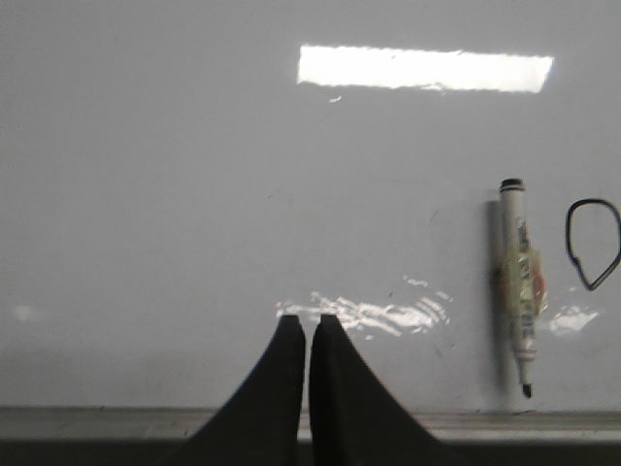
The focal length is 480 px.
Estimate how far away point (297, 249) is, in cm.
31.3
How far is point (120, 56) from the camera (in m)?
0.337
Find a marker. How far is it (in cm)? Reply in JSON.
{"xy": [522, 281], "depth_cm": 29.8}
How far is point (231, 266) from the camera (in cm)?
30.6
